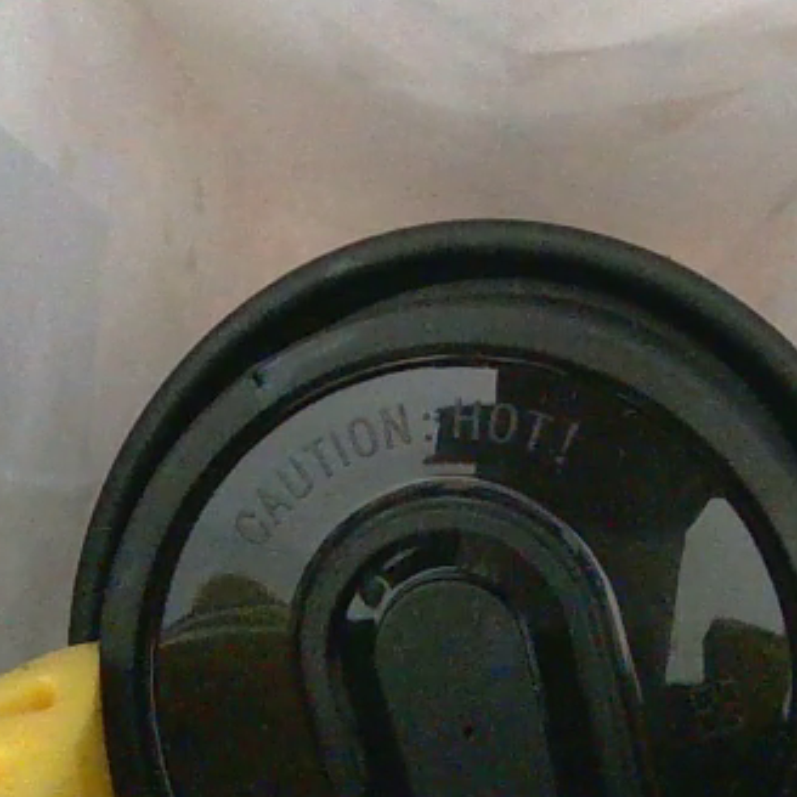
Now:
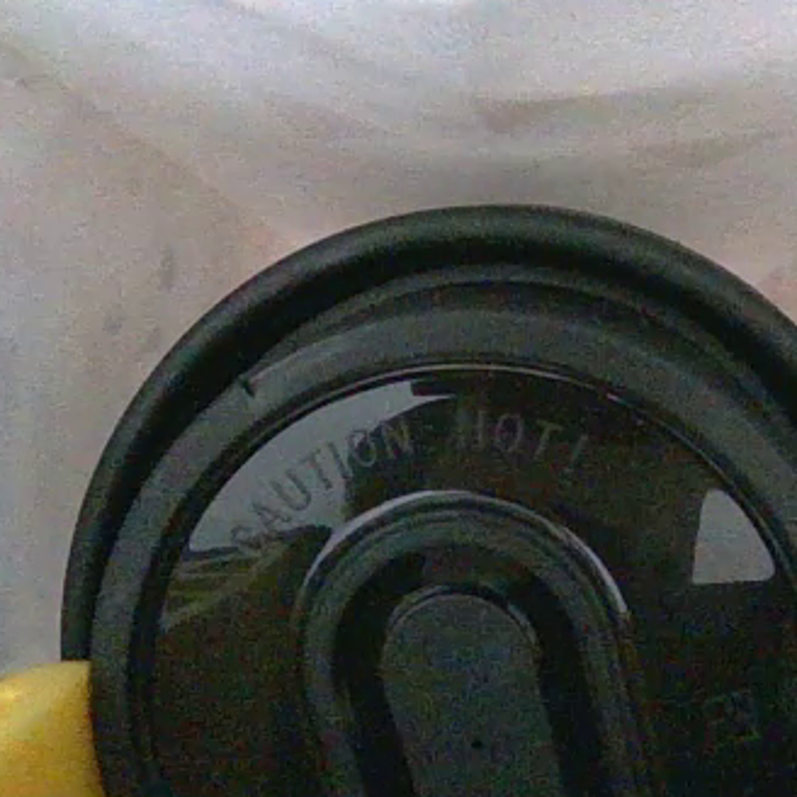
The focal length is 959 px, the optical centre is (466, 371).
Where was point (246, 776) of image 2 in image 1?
moved
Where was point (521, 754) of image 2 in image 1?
moved
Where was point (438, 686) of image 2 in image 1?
moved
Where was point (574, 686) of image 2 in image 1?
moved
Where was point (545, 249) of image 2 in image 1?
moved
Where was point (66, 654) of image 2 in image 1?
on the gripper
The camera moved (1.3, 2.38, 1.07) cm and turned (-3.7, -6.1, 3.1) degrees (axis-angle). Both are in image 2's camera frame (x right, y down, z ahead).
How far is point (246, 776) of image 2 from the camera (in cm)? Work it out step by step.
Match in image 1: it moved, so can't triangulate
Depth by eye ≈ 8.4 cm
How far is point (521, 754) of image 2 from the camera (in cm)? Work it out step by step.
Match in image 1: it moved, so can't triangulate
Depth by eye ≈ 8.0 cm
